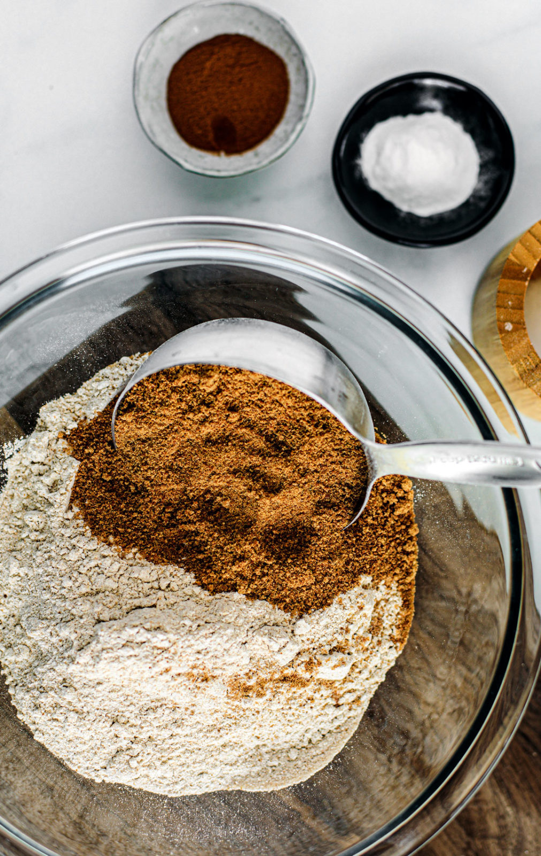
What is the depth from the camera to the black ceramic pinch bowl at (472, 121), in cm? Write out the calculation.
Edges: (332, 159), (515, 159)
True size parallel to the image plane: about 7.8 cm
Apparent size = 515 - 332 = 183 px
Focal length: about 1410 px
Depth = focal length * true size / apparent size = 1410 * 7.8 / 183 = 60.1 cm
